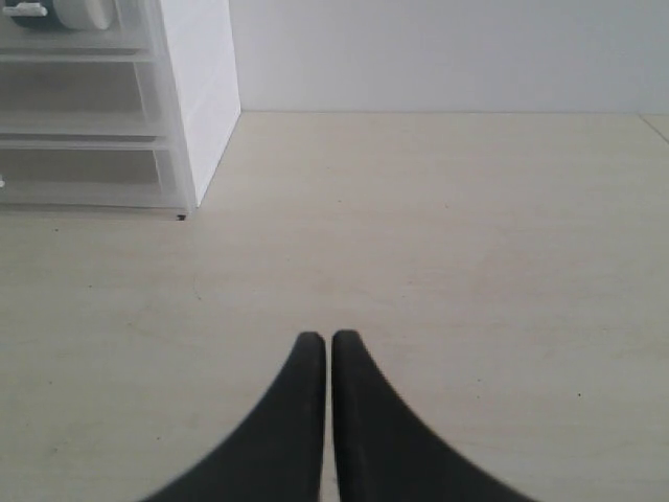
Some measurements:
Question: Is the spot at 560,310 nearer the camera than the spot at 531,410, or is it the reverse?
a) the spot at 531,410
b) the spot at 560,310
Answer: a)

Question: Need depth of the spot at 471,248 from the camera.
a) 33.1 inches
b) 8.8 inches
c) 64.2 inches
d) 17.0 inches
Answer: d)

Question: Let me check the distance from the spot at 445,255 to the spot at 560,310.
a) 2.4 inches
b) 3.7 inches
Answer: b)

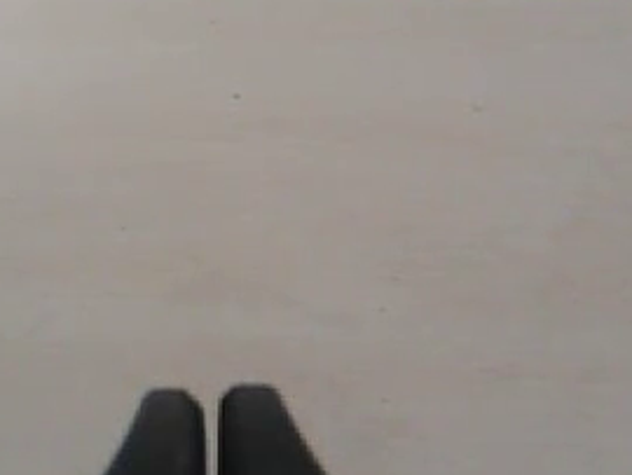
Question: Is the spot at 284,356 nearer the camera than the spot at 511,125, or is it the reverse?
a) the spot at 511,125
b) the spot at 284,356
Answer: b)

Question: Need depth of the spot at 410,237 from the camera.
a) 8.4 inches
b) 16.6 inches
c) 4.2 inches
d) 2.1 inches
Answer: b)

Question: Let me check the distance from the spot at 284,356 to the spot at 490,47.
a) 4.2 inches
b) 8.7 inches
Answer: b)

